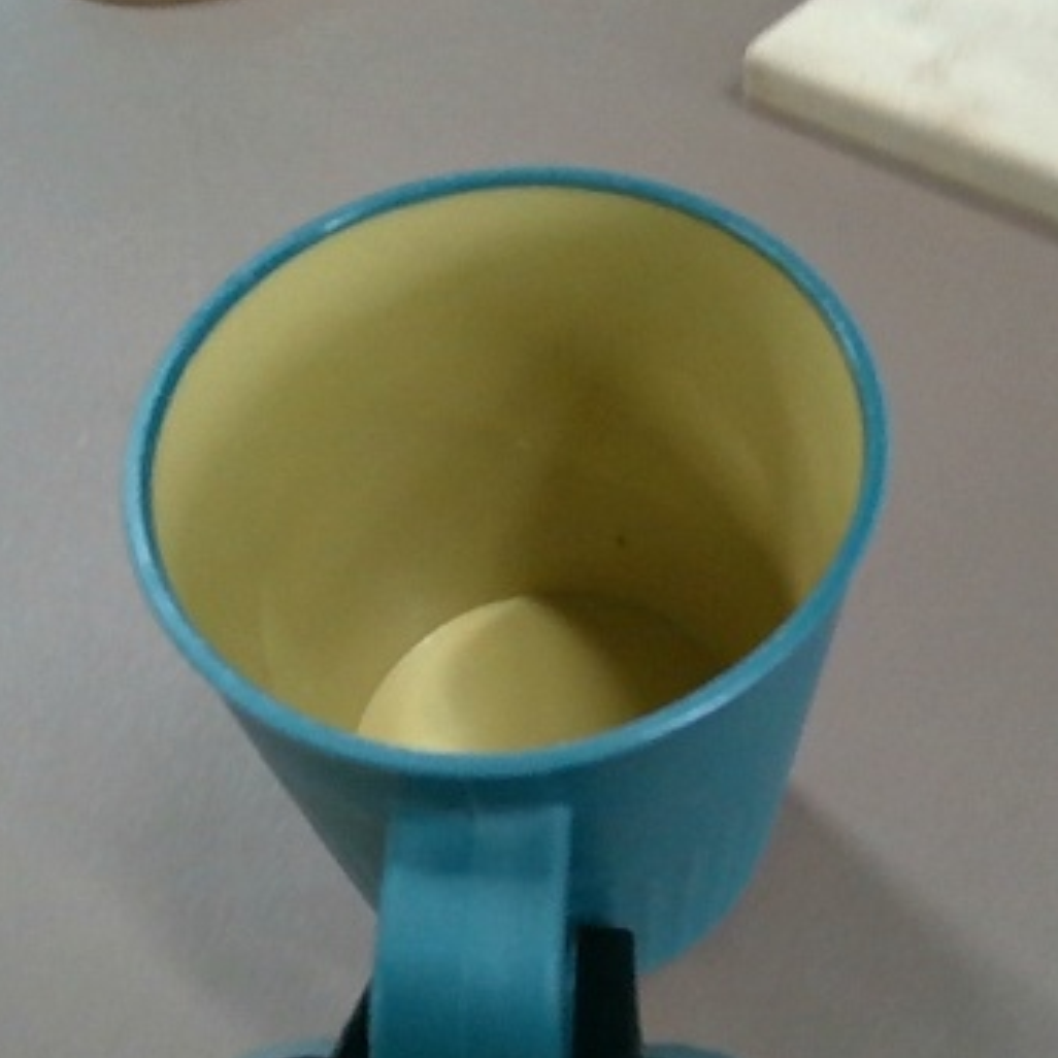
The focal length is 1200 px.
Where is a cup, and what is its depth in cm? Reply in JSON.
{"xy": [505, 462], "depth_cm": 17.7}
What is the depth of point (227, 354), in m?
0.138
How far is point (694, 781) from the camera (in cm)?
11.9
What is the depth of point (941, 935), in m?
0.207
